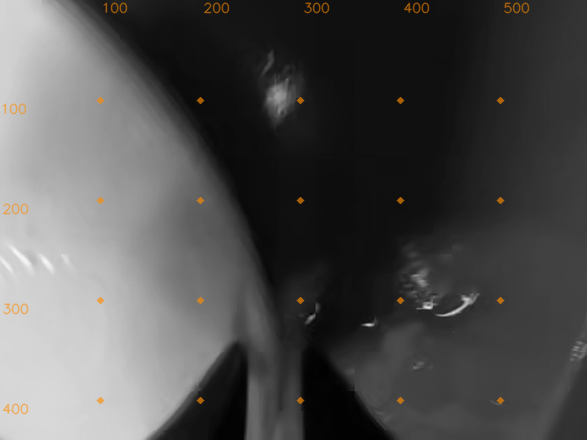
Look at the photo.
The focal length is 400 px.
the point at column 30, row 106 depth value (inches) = 3
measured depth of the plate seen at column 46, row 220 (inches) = 4
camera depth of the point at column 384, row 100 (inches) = 3
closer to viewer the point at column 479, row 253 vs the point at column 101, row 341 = point at column 479, row 253
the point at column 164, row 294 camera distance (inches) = 4
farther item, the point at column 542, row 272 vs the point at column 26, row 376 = point at column 26, row 376
